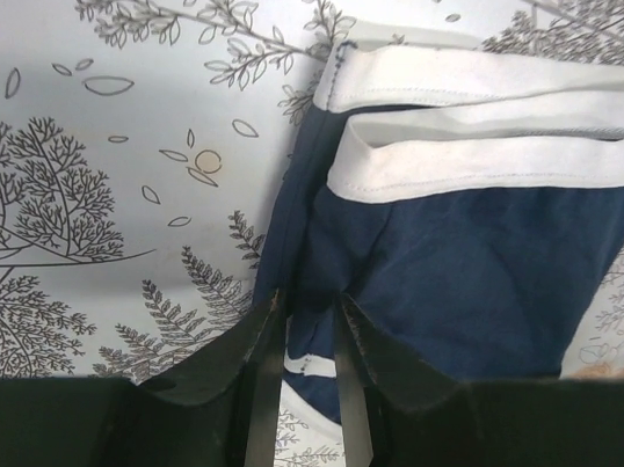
Question: How much deeper does the point at (488, 356) sit in the image than the point at (614, 45)? No need to be exact. Tell me briefly.
Answer: Just about 5 centimetres.

Question: So how far away from us is the point at (435, 191) in this picture? No need to be exact. Tell me briefly.
Answer: 14 centimetres from the camera.

Question: what's the real distance the point at (521, 235) to the point at (488, 356)
No need to be exact. Tell me briefly.
Answer: About 6 centimetres apart.

Question: If I'm looking through this camera, how far away is the point at (586, 133)? No need to be exact. Tell me briefly.
Answer: Roughly 16 centimetres from the viewpoint.

Question: Depth difference? the point at (171, 272) vs. the point at (519, 457). No need to be exact. Tell me briefly.
Answer: 12 centimetres, approximately.

